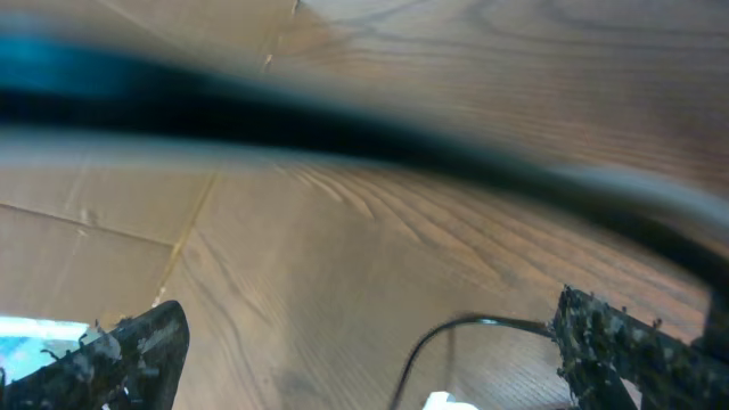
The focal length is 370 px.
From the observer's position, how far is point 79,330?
0.739 metres

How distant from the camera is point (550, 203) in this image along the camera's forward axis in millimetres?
276

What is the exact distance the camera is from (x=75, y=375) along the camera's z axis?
6.2 cm

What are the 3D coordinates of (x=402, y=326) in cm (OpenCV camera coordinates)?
(3.8, 11.1, 33.2)

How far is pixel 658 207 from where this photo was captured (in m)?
0.228

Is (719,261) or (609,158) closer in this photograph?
(719,261)

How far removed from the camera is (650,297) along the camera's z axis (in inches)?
8.52

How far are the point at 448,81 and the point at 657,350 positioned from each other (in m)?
0.367

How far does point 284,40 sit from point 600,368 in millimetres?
829

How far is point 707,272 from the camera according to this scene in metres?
0.203

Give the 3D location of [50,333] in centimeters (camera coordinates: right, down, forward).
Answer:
(-60.5, 25.4, 71.4)

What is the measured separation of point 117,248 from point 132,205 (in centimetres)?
9.4

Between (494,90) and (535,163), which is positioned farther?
(494,90)

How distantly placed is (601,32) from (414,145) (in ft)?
0.615

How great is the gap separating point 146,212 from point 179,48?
0.329m

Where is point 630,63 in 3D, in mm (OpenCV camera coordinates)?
(199, -103, 270)

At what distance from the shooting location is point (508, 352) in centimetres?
26.2

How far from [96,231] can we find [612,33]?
2.768 feet

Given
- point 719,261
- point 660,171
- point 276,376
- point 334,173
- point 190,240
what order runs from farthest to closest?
point 190,240 → point 334,173 → point 276,376 → point 660,171 → point 719,261

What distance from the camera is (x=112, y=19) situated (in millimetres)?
632

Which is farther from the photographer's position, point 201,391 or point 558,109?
point 201,391

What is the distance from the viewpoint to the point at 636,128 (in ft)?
0.827

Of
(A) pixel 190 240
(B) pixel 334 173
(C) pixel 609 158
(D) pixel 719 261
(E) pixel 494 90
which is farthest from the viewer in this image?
(A) pixel 190 240
